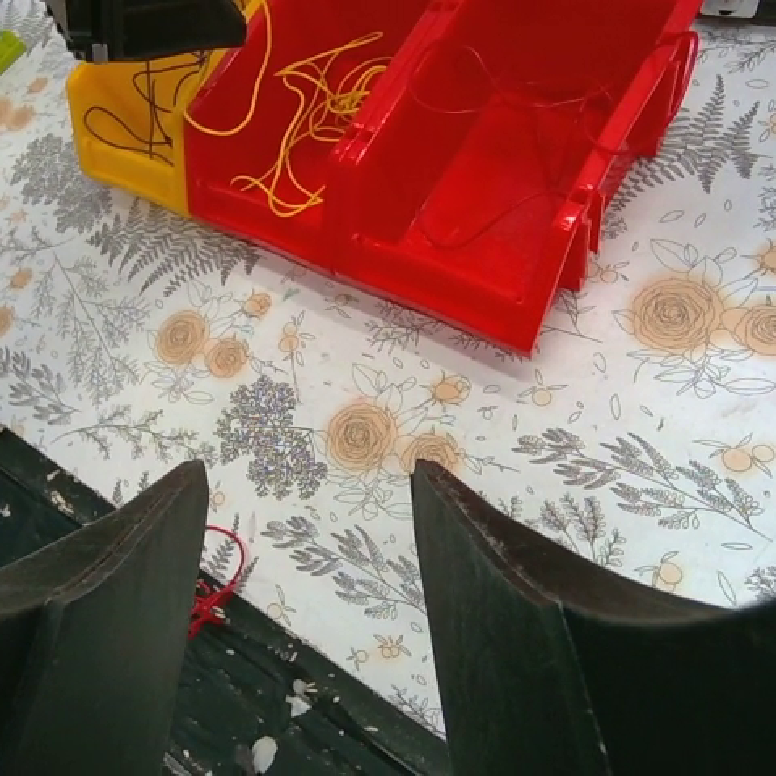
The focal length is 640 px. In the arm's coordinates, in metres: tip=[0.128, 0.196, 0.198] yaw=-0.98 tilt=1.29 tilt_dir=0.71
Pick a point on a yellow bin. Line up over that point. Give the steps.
Yellow bin: pixel (128, 105)
Where the gripper would land: (451, 572)
Gap right in the image ≈ -0.203 m
Gap up in the image ≈ 0.336 m
Image right, in the arm's axes = (cos(yaw), sin(yaw)) = (cos(-0.98), sin(-0.98)) = (0.557, -0.830)
Image up, in the arm's axes = (-sin(yaw), cos(yaw)) = (0.830, 0.557)
Move = gap right × image right + gap up × image up = -0.203 × (0.557, -0.830) + 0.336 × (0.830, 0.557) = (0.166, 0.356) m
Goal = tip + move = (0.128, 0.196) + (0.166, 0.356) = (0.294, 0.552) m
Distance to move = √(0.166² + 0.356²) = 0.393 m
Already lined up (within 0.02 m)? 0.393 ≥ 0.02, so no
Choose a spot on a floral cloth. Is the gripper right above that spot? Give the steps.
Floral cloth: pixel (136, 340)
Where the gripper would land: (451, 572)
Gap right in the image ≈ -0.202 m
Gap up in the image ≈ 0.162 m
Image right, in the arm's axes = (cos(yaw), sin(yaw)) = (cos(-0.98), sin(-0.98)) = (0.557, -0.830)
Image up, in the arm's axes = (-sin(yaw), cos(yaw)) = (0.830, 0.557)
Move = gap right × image right + gap up × image up = -0.202 × (0.557, -0.830) + 0.162 × (0.830, 0.557) = (0.022, 0.258) m
Goal = tip + move = (0.128, 0.196) + (0.022, 0.258) = (0.150, 0.454) m
Distance to move = √(0.022² + 0.258²) = 0.259 m
Lined up (within 0.02 m)? 0.259 ≥ 0.02, so no
